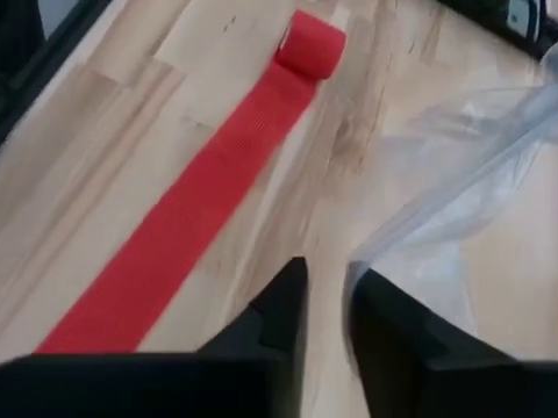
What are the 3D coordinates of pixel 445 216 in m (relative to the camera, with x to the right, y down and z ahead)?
(0.164, 0.007, 0.361)

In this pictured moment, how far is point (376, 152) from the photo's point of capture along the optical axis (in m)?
0.362

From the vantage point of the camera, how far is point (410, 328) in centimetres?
6.5

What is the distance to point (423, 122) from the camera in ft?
1.291

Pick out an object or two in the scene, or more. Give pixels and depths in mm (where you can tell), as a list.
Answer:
- small rolled portion [310, 43]: 326 mm
- clear plastic bag [524, 151]

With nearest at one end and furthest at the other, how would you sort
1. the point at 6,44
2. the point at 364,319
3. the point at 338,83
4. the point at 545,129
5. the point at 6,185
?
the point at 364,319 → the point at 6,185 → the point at 6,44 → the point at 338,83 → the point at 545,129

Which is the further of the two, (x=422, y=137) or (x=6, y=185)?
(x=422, y=137)

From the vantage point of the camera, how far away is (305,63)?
1.108 ft

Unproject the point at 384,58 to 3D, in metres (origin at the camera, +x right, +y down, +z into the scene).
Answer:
(0.116, -0.165, 0.406)

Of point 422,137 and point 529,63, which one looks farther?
point 529,63

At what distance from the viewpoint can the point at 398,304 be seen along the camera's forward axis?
75mm

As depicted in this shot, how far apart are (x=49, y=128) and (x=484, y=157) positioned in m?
0.412

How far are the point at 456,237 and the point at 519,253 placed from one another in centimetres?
8.0

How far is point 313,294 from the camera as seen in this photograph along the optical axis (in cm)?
29.8

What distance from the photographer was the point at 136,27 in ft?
1.080

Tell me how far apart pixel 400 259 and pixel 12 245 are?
296 millimetres

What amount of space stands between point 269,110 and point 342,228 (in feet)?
0.403

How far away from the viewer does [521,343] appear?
34.1 centimetres
